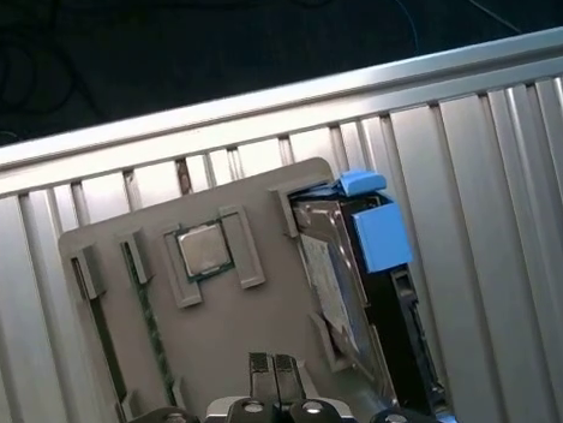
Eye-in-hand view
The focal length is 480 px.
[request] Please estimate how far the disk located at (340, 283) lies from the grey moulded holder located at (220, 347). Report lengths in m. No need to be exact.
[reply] They're about 0.14 m apart.
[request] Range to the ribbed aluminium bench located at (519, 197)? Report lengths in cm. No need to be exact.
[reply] Roughly 38 cm.
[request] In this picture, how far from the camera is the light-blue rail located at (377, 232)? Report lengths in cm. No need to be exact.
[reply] The light-blue rail located at (377, 232) sits about 20 cm away.
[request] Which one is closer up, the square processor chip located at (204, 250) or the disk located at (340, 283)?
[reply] The disk sits closer.
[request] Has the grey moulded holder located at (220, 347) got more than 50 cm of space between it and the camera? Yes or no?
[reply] No.
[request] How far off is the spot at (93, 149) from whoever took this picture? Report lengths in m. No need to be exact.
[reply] 0.34 m.
